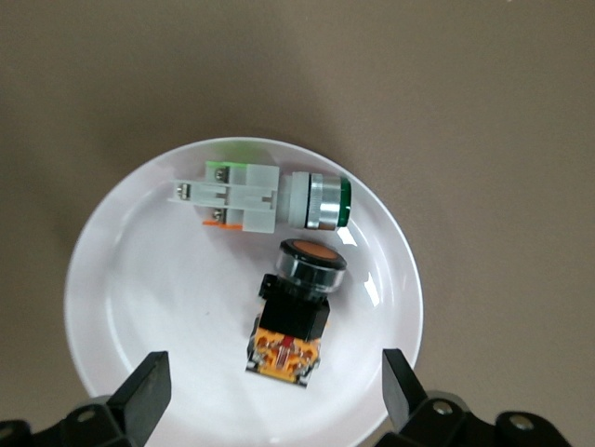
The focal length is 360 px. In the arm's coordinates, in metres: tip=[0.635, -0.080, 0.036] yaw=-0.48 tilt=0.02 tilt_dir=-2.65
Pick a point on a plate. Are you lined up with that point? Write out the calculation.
Plate: pixel (160, 281)
Spot straight below the gripper: (277, 342)
Offset right in the image ≈ -0.067 m
Offset up in the image ≈ 0.024 m
Image right, in the arm's axes = (cos(yaw), sin(yaw)) = (cos(-0.48), sin(-0.48)) = (0.887, -0.462)
Image up, in the arm's axes = (-sin(yaw), cos(yaw)) = (0.462, 0.887)
Move = offset right × image right + offset up × image up = -0.067 × (0.887, -0.462) + 0.024 × (0.462, 0.887) = (-0.048, 0.052) m
Target = tip + move = (0.635, -0.080) + (-0.048, 0.052) = (0.587, -0.028) m
Length of the move = √((-0.048)² + 0.052²) = 0.071 m
Lined up (within 0.02 m)? 0.071 ≥ 0.02, so no
